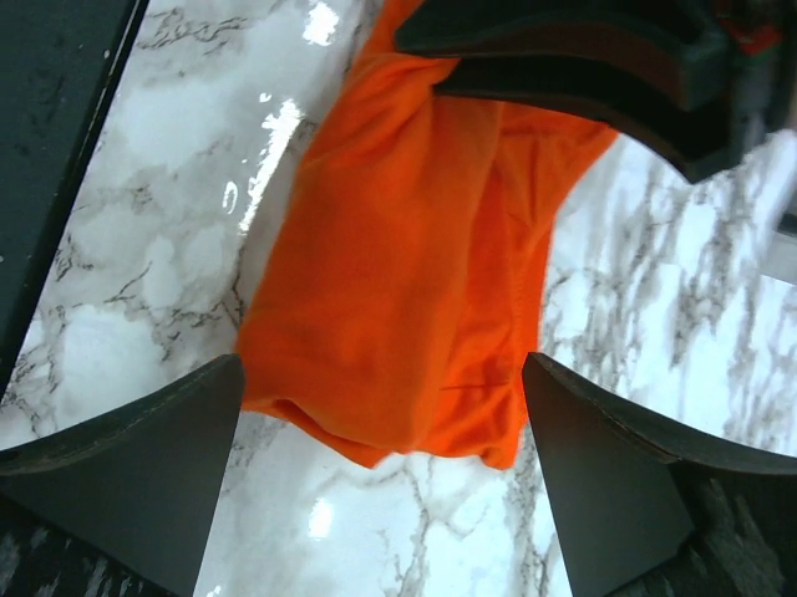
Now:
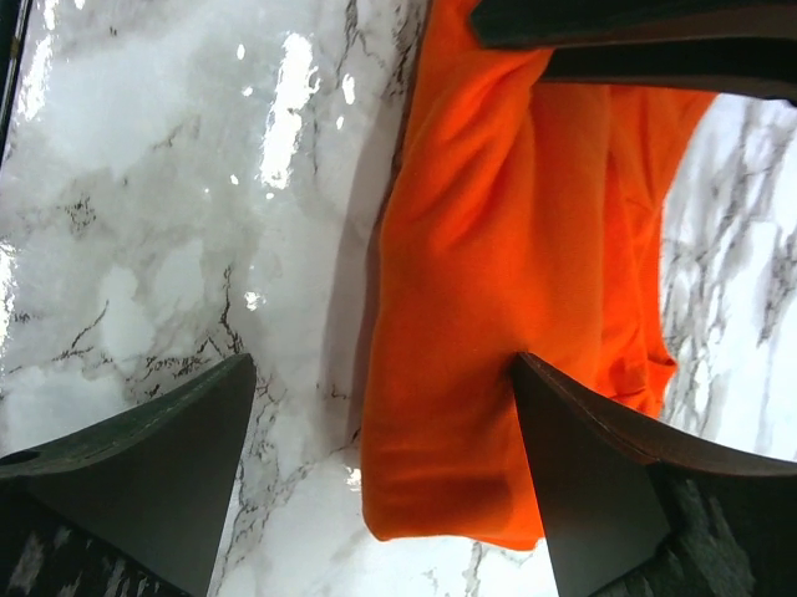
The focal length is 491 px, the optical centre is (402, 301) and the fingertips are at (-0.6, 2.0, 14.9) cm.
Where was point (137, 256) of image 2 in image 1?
[176, 231]
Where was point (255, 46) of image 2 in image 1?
[277, 93]
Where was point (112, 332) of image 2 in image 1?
[151, 286]
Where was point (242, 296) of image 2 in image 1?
[249, 270]
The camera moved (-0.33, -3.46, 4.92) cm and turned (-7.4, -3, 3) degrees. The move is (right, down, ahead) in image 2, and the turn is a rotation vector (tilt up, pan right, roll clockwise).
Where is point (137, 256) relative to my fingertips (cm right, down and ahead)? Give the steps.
In image 1: (176, 231)
Lens distortion: small
Corrected for the turn = (176, 231) rotated by (7.4, 3, -3) degrees = (196, 179)
Shift in y = 179 − 256 = -77 px
Pixels from centre = 179 − 301 = -122 px
Depth = (focal length × move down − pixels from centre × move ahead) / shift = (491 × (-3.46) − (-122) × 4.92) / (-77) = (-1698.86 − (-600.24)) / (-77) = -1098.62 / (-77) = 14.3 cm
Right of the camera = (x − centre x) × depth / focal length = (137 − 402) × 14.3 / 491 = -7.7 cm
Down from the camera = (y − centre y) × depth / focal length = (256 − 301) × 14.3 / 491 = -1.3 cm
Offset = (right, down, depth) − fingertips = (-7.7, -1.3, 14.3) − (-0.6, 2.0, 14.9) = (-7.1, -3.3, -0.6) cm
Between the fingers? no
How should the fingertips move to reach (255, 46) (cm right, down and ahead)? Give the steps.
In image 1: (277, 93)
Lens distortion: small
Corrected for the turn = (277, 93) rotated by (7.4, 3, -3) degrees = (284, 24)
Shift in x = 284 − 255 = 29 px
Pixels from centre = 284 − 402 = -118 px
Depth = (focal length × move right − pixels from centre × move ahead) / shift = (491 × (-0.33) − (-118) × 4.92) / 29 = (-162.03 − (-580.56)) / 29 = 418.53 / 29 = 14.4 cm
Right of the camera = (x − centre x) × depth / focal length = (255 − 402) × 14.4 / 491 = -4.3 cm
Down from the camera = (y − centre y) × depth / focal length = (46 − 301) × 14.4 / 491 = -7.5 cm
Offset = (right, down, depth) − fingertips = (-4.3, -7.5, 14.4) − (-0.6, 2.0, 14.9) = (-3.7, -9.5, -0.5) cm
Between the fingers? no
